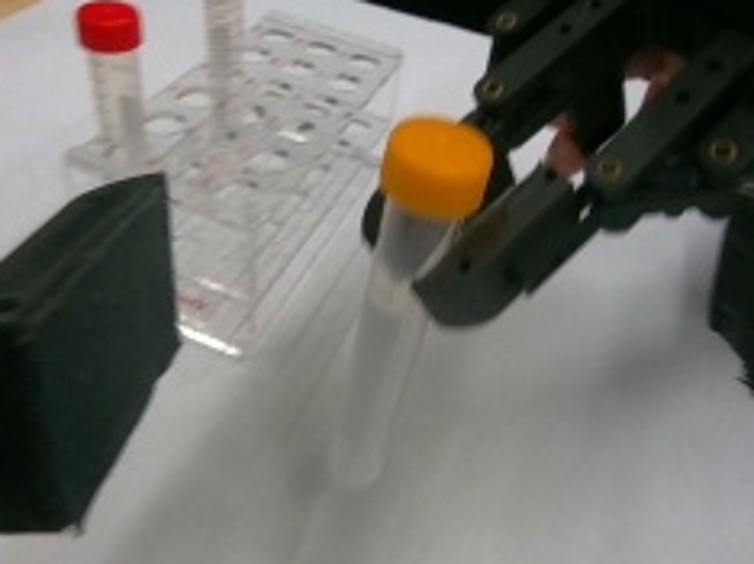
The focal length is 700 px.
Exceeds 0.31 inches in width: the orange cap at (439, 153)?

Yes.

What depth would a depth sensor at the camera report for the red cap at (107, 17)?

9.0 inches.

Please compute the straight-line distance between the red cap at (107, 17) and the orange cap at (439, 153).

5.8 inches.

